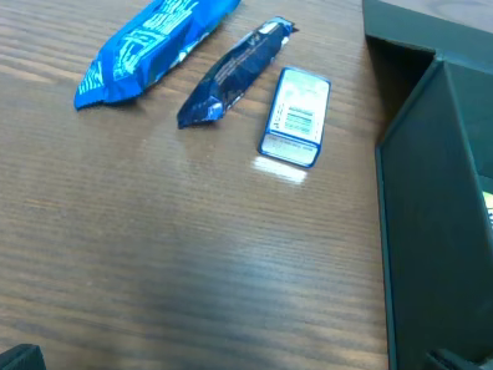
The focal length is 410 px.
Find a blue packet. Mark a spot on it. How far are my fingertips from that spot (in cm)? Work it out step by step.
Where the fingertips would meet: at (224, 367), depth: about 9.5 cm
Blue packet: at (240, 66), depth: about 28.7 cm
Ahead = object depth - fingertip depth = 28.7 - 9.5 = 19.2 cm
Right of the fingertips: about 1.0 cm
Down from the fingertips: about -14.6 cm
Total distance = sqrt(ahead^2 + right^2 + down^2) = sqrt(19.2^2 + 1.0^2 + (-14.6)^2) = 24.1 cm
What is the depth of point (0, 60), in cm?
28.4
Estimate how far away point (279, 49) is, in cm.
32.7
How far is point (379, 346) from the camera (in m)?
0.217
